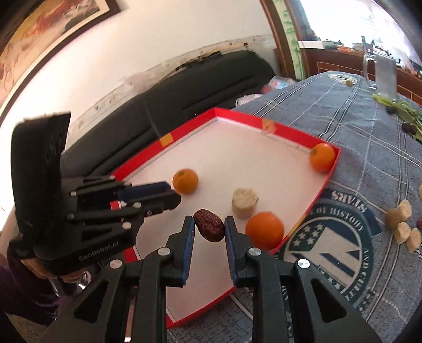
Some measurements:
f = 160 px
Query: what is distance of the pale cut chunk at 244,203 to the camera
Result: 145 mm
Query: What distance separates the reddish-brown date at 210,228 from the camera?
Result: 112 mm
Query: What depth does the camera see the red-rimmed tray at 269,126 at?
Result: 235 mm
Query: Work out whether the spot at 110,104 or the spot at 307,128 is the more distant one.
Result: the spot at 110,104
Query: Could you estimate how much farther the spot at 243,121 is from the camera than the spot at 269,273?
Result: 219 mm
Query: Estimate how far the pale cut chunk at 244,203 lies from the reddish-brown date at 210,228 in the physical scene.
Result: 47 mm
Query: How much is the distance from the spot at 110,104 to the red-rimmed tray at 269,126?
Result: 1110 mm
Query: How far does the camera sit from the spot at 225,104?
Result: 967 mm
